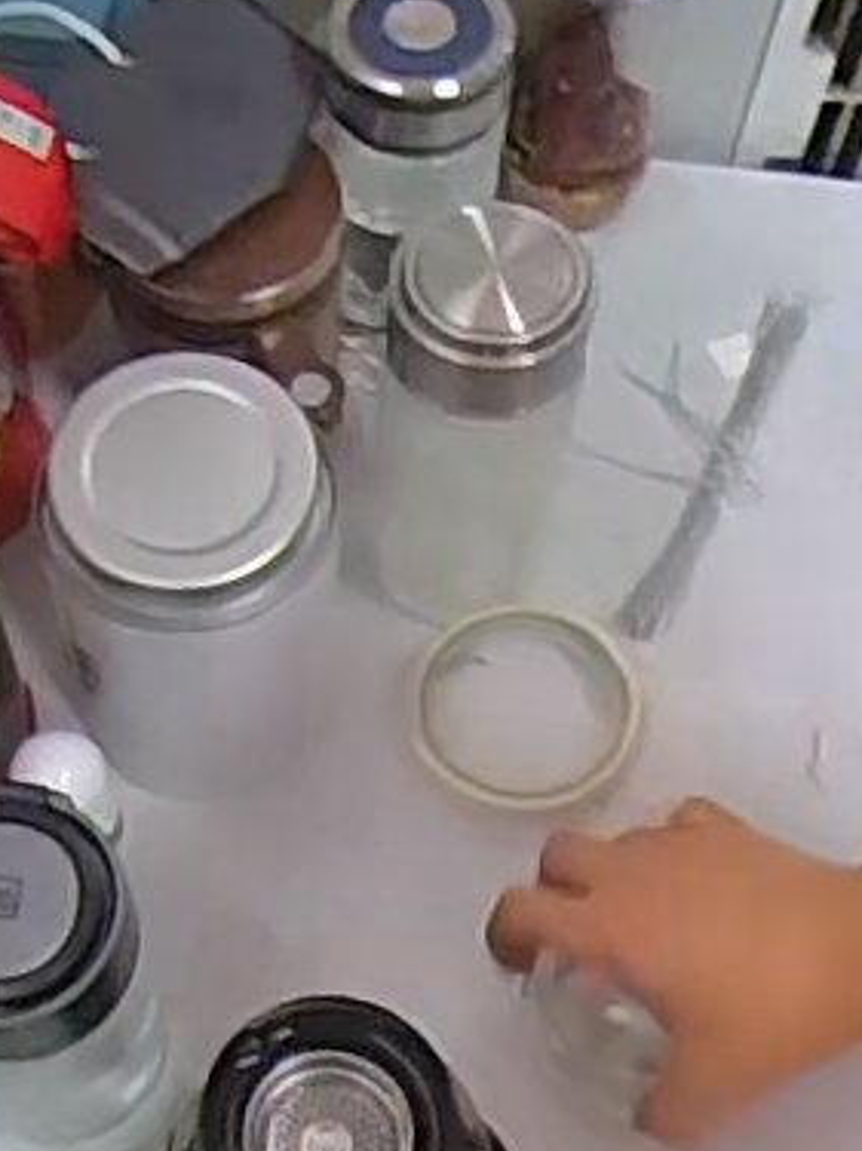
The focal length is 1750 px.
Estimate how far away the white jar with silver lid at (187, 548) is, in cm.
61.4
